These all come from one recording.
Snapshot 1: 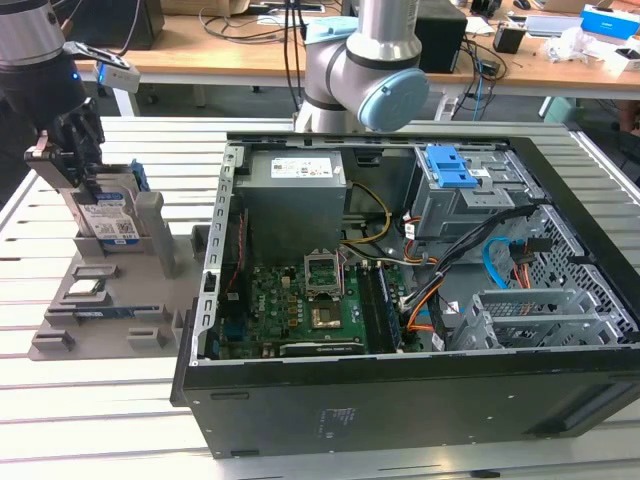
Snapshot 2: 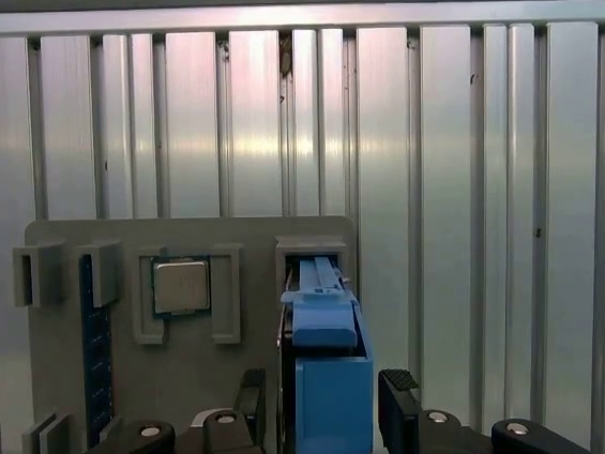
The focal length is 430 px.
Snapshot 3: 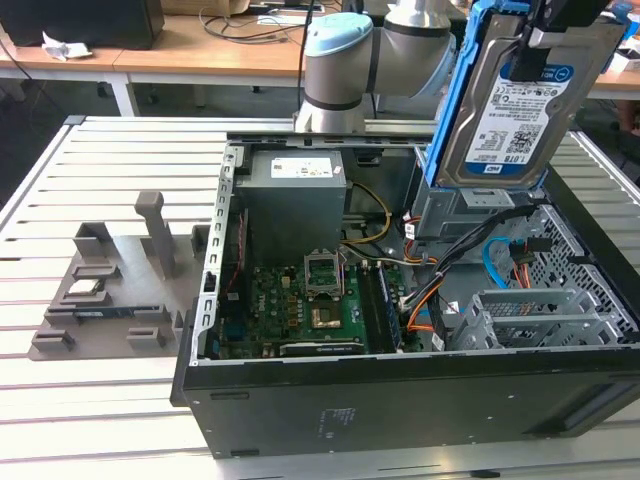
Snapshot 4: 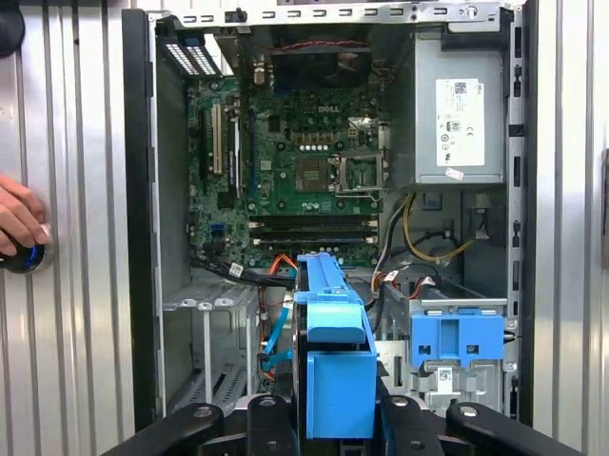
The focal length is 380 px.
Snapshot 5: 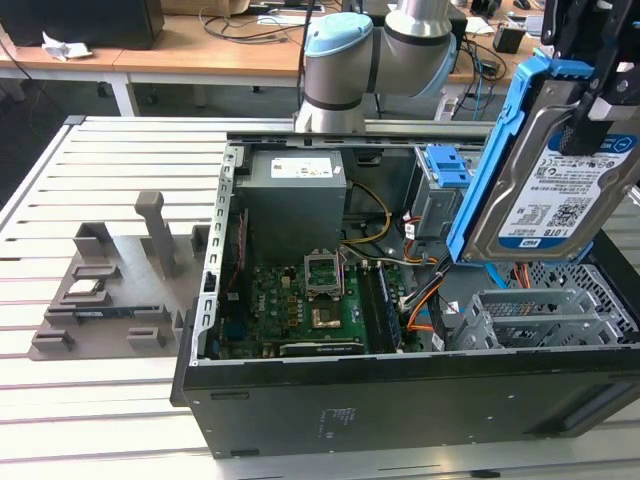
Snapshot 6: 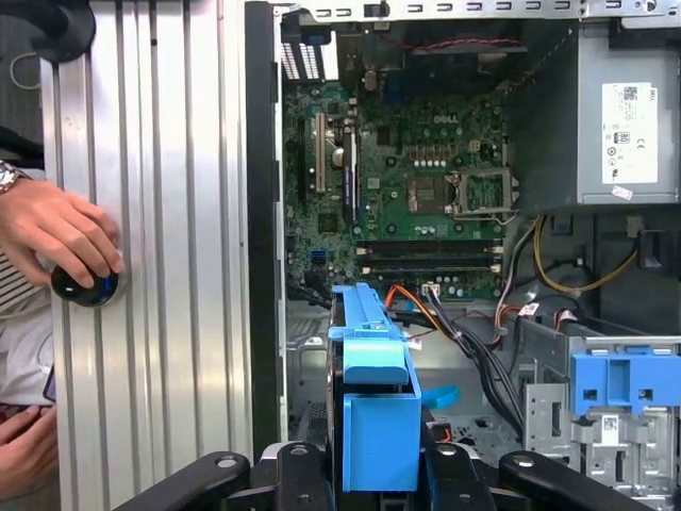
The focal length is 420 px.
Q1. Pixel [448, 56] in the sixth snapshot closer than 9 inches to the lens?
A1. Nope.

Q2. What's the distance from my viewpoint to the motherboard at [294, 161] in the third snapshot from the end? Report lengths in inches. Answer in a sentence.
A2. In camera coordinates, the motherboard at [294, 161] in the third snapshot from the end has a depth of 18.9 inches.

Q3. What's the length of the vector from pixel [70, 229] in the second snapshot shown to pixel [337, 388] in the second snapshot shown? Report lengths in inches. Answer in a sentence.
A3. The actual distance between pixel [70, 229] in the second snapshot shown and pixel [337, 388] in the second snapshot shown is close to 8.7 inches.

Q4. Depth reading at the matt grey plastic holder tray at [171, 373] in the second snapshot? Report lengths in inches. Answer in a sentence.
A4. The camera is separated from the matt grey plastic holder tray at [171, 373] in the second snapshot by 10.5 inches.

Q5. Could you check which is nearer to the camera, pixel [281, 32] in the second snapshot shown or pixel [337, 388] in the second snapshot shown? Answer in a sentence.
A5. Of pixel [281, 32] in the second snapshot shown and pixel [337, 388] in the second snapshot shown, the shallower in depth is pixel [337, 388] in the second snapshot shown.

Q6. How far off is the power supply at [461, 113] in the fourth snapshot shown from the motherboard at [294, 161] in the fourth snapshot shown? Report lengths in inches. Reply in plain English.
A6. Straight-line distance, the motherboard at [294, 161] in the fourth snapshot shown to the power supply at [461, 113] in the fourth snapshot shown: 8.3 inches.

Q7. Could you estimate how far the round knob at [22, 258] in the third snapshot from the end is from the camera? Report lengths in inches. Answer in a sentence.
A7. The round knob at [22, 258] in the third snapshot from the end lies at roughly 18.7 inches from the camera.

